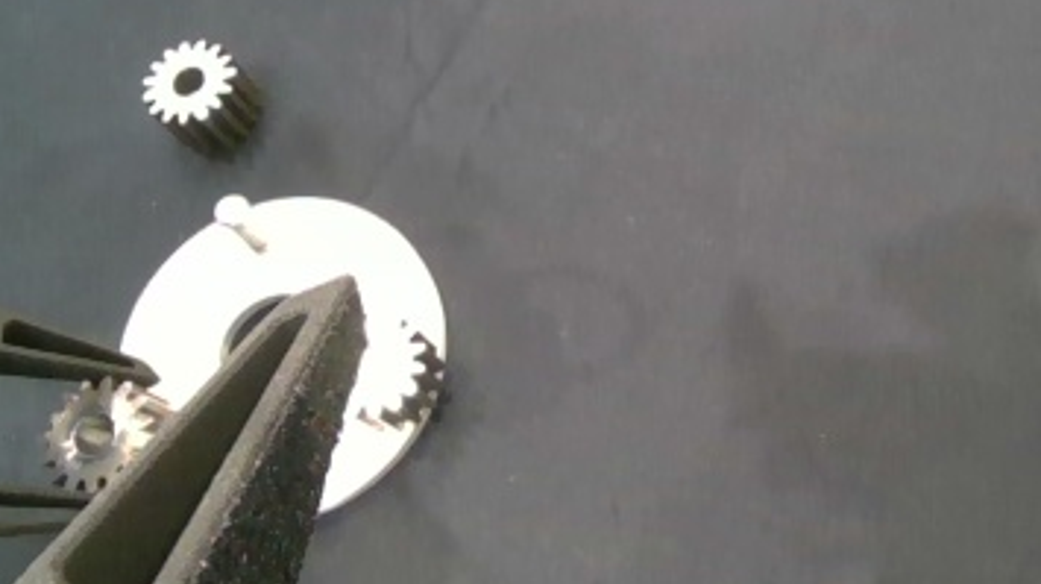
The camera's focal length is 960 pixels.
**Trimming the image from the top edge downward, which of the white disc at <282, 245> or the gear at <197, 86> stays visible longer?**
the white disc

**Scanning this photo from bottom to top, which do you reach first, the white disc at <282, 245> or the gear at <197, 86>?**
the white disc

